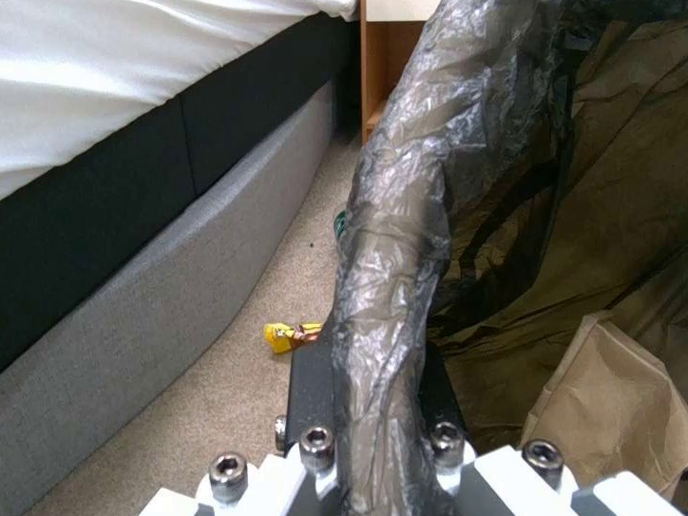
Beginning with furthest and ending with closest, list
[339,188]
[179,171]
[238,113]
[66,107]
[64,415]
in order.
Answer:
1. [339,188]
2. [238,113]
3. [179,171]
4. [64,415]
5. [66,107]

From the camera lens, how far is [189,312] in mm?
701

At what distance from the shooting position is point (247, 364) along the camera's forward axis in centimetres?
73.9

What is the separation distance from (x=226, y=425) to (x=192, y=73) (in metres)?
0.37

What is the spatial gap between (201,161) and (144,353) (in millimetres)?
229

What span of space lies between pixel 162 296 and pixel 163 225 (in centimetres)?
7.5

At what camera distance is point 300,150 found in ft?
3.33

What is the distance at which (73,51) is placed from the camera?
0.46m

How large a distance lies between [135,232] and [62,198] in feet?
0.37

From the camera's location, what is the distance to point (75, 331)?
0.53 m

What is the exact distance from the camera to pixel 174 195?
0.64 m

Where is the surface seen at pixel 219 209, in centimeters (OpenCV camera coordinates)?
(-19.4, -5.6, 72.0)

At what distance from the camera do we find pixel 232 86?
0.74 m

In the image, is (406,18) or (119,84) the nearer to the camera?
(119,84)

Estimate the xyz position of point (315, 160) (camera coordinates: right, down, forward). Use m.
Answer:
(-0.071, -0.174, 1.124)

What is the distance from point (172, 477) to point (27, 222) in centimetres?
29.7

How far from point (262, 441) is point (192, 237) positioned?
242 millimetres

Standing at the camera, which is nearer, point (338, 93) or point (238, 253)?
point (238, 253)

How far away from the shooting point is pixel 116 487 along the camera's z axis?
1.896 feet

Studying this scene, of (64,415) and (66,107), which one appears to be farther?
(64,415)

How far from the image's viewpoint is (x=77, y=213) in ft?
1.63

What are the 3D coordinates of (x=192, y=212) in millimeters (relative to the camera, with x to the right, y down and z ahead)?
(-224, -50, 678)

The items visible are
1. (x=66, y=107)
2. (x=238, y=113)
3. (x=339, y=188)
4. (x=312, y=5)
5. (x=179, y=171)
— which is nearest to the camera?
(x=66, y=107)
